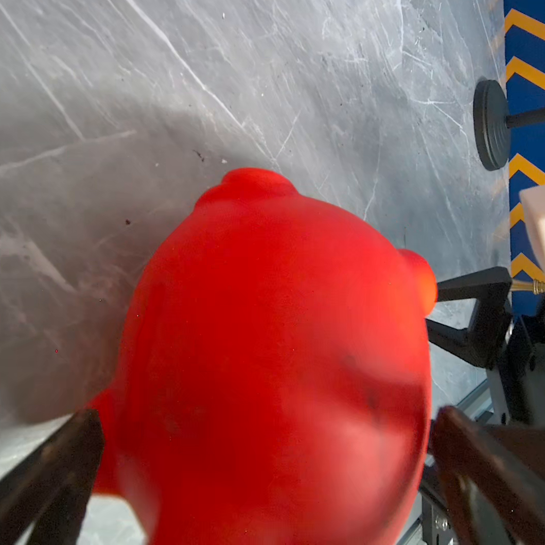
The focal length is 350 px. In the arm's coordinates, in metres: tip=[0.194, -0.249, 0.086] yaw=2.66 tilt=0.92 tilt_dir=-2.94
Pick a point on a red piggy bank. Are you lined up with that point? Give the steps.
Red piggy bank: pixel (265, 402)
Going straight down, the gripper lands at: (270, 426)
Gap right in the image ~ -0.014 m
Gap up in the image ~ 0.014 m
Image right, in the arm's axes = (cos(yaw), sin(yaw)) = (cos(2.66), sin(2.66)) = (-0.886, 0.463)
Image up, in the arm's axes = (-sin(yaw), cos(yaw)) = (-0.463, -0.886)
Move = gap right * image right + gap up * image up = -0.014 * (-0.886, 0.463) + 0.014 * (-0.463, -0.886) = (0.006, -0.019) m
Goal = tip + move = (0.194, -0.249) + (0.006, -0.019) = (0.200, -0.268) m
Distance to move = sqrt(0.006**2 + (-0.019)**2) = 0.01992 m
Lined up (within 0.02 m)? 0.01992 < 0.02, so yes
